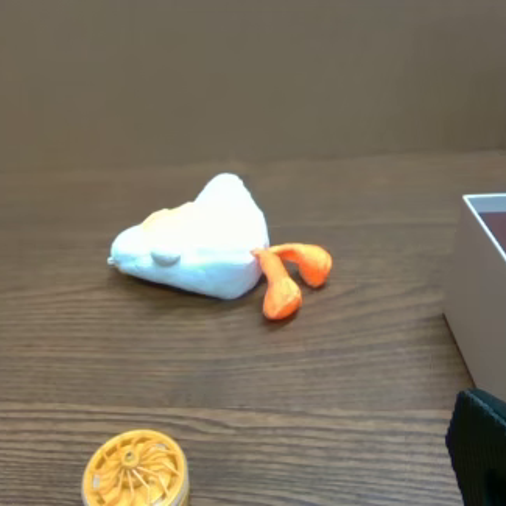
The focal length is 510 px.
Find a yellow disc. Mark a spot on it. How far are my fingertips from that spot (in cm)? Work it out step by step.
Where the fingertips would meet: at (202, 406), depth ≈ 9.5 cm
Yellow disc: at (137, 467), depth ≈ 24.5 cm
Forward = object depth - fingertip depth = 24.5 - 9.5 = 15.0 cm
Right of the fingertips ≈ -3.3 cm
Down from the fingertips ≈ 8.3 cm
Distance = sqrt(forward^2 + right^2 + down^2) = sqrt(15.0^2 + (-3.3)^2 + 8.3^2) = 17.5 cm
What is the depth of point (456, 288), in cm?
32.6
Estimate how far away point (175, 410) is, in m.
0.302
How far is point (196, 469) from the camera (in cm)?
26.7
